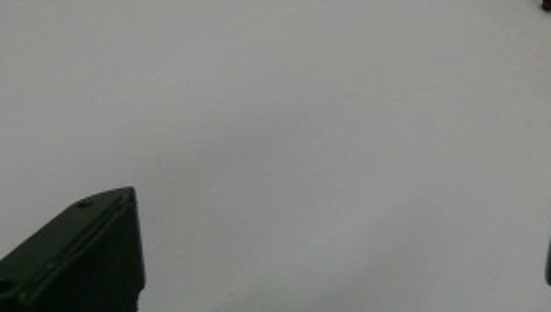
<question>Which of these is closer to the viewer: the spot at (195, 114) or the spot at (32, 287)?</question>
<answer>the spot at (32, 287)</answer>
<question>Quick one: depth of the spot at (394, 193)? [millimeters]</question>
<answer>161mm.</answer>
<question>Which one is deeper in the image, the spot at (32, 271) or the spot at (514, 206)?</question>
<answer>The more distant is the spot at (514, 206).</answer>
